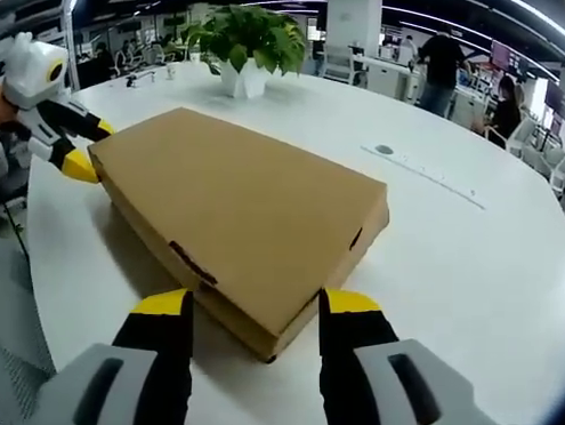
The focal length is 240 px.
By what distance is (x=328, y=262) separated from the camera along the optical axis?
0.410ft

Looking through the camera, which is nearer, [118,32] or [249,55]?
[249,55]

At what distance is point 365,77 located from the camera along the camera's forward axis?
9.298 ft

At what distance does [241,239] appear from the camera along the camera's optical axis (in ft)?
0.436

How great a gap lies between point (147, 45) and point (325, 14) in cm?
459.8

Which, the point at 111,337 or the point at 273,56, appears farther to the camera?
the point at 273,56

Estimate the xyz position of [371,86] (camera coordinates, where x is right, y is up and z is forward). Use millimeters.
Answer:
(1215, 1595, 2679)

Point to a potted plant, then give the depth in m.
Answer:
(250, 40), 0.509 m

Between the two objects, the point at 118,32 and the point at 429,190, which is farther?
the point at 118,32

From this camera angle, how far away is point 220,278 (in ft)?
0.373

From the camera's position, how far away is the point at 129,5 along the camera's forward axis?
351.4 cm

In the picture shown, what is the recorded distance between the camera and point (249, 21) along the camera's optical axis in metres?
0.474

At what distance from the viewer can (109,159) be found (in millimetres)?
188

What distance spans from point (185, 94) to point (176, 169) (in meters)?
0.684

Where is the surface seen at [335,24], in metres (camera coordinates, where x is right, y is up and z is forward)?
(1.361, 4.185, 4.156)

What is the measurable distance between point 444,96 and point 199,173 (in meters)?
2.858

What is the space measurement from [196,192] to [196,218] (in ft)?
0.090

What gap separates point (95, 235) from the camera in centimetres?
23.0
